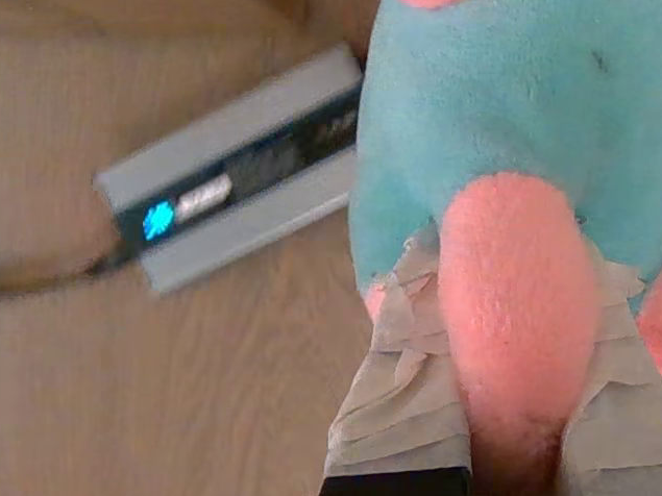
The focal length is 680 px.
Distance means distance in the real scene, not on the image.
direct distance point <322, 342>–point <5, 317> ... 11.5 inches
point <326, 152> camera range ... 20.0 inches
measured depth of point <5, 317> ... 25.5 inches
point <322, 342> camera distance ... 22.7 inches
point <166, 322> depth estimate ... 24.0 inches
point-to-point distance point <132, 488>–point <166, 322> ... 6.3 inches
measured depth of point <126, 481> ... 25.1 inches
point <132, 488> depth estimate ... 25.1 inches
